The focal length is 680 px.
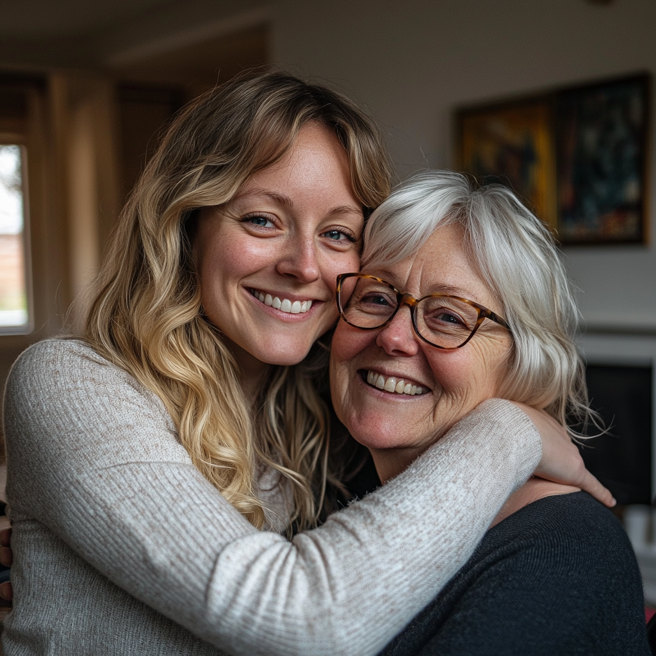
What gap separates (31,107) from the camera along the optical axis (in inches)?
235

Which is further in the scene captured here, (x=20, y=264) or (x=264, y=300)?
(x=20, y=264)

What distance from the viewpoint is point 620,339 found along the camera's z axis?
348 cm

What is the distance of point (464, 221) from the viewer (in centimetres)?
133

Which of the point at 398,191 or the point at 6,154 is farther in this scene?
the point at 6,154

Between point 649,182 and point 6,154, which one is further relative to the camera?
point 6,154

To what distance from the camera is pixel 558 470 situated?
4.04 feet

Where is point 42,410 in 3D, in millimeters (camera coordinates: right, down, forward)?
(-441, 127, 1049)

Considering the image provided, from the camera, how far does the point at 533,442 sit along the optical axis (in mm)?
1134

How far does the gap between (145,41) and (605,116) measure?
13.4 feet

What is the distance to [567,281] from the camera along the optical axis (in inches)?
56.4

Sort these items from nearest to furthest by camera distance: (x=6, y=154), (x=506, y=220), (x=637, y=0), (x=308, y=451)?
(x=506, y=220), (x=308, y=451), (x=637, y=0), (x=6, y=154)

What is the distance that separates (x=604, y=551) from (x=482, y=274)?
1.73 ft

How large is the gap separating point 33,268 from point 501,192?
5.61m

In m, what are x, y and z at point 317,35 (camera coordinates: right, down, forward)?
(-0.07, -2.01, 4.66)

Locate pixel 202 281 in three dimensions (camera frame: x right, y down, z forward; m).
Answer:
(-0.26, -0.10, 1.41)

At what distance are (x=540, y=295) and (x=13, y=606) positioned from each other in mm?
1109

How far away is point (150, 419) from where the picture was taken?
3.59 feet

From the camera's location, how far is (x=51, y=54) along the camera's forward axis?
6.39 m

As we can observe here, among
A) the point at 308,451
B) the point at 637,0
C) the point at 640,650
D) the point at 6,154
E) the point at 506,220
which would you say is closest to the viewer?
the point at 640,650

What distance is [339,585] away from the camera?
2.83 ft

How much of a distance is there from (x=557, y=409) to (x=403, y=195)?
1.83 ft

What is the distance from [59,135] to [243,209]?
5.01 metres
